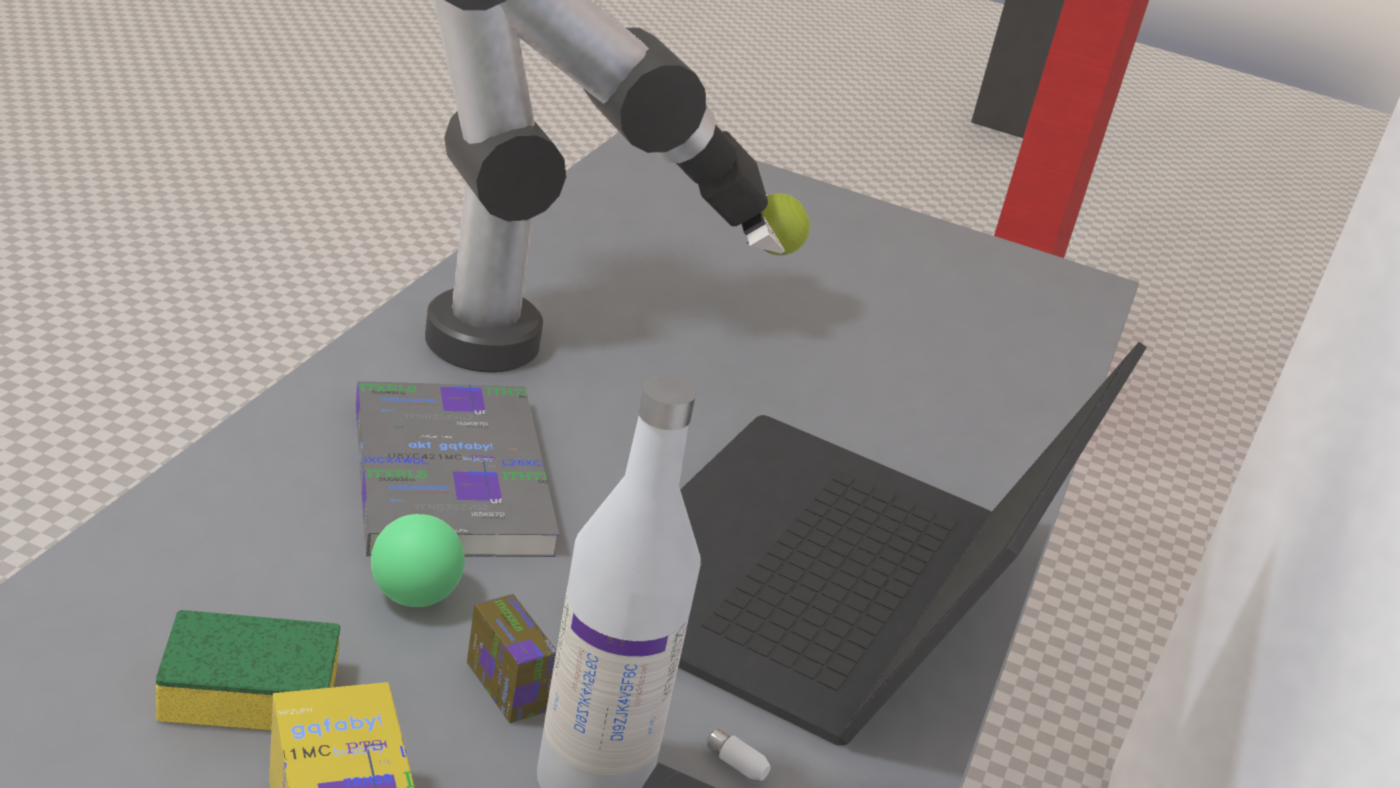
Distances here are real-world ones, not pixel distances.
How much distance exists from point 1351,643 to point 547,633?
54.1cm

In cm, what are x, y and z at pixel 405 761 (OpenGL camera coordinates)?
(-17.1, -21.4, -91.9)

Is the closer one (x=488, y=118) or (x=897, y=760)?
(x=897, y=760)

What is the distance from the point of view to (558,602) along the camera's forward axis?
1181 mm

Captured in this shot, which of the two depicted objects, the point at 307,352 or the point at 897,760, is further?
the point at 307,352

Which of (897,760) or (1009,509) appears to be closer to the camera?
(897,760)

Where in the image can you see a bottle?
(625, 611)

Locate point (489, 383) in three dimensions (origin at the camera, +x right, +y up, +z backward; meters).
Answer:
(-0.189, 0.009, -1.422)

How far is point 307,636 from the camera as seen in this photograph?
1.048 m

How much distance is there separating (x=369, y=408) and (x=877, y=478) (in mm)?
439

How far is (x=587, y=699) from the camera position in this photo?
957 millimetres

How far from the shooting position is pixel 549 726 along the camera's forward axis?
39.21 inches

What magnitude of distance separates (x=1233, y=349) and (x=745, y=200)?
7.214ft

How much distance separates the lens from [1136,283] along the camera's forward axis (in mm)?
1854

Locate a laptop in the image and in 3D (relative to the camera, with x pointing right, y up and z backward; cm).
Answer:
(846, 565), at (11.7, -13.7, -126.1)

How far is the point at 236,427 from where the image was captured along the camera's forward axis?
1297mm

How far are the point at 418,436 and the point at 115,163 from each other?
2.185m

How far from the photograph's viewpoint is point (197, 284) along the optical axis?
9.351ft

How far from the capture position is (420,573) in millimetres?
1109
